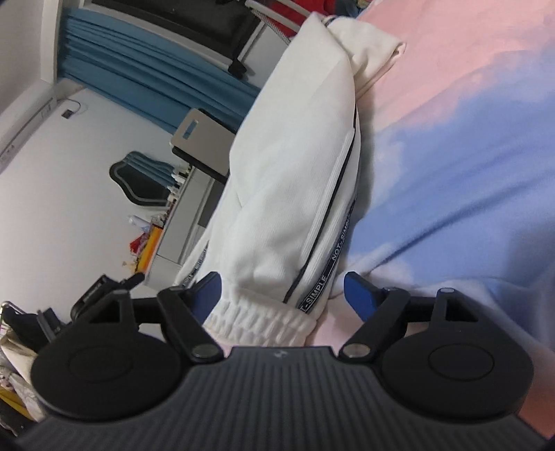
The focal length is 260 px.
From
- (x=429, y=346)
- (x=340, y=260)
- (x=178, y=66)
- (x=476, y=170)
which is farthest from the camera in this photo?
(x=178, y=66)

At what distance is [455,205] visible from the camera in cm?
12.5

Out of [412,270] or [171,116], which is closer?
[412,270]

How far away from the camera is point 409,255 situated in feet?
0.469

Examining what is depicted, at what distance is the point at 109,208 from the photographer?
1620 millimetres

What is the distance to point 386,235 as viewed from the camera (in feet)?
0.537

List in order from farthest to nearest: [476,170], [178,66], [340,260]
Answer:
[178,66]
[340,260]
[476,170]

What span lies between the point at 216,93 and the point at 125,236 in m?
1.201

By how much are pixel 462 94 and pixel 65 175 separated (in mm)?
2278

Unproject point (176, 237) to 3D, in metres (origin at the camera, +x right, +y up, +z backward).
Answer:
(-0.551, -0.095, -1.284)

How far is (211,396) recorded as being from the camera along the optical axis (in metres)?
0.043

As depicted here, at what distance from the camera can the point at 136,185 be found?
1738 mm

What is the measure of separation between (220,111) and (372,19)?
1.599 m

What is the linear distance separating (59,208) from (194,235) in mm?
1193

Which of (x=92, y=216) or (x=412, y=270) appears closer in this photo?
(x=412, y=270)

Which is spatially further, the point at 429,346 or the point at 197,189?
the point at 197,189

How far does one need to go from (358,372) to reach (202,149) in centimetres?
142.0

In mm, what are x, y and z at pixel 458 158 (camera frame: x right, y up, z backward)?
(113, 39, -134)

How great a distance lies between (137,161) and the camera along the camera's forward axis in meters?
1.812

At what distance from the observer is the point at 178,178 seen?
1761mm

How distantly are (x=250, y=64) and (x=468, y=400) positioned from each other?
74.21 inches

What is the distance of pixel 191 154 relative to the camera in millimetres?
1279

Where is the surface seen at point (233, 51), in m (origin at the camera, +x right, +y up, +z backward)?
(-0.337, 1.176, -1.516)
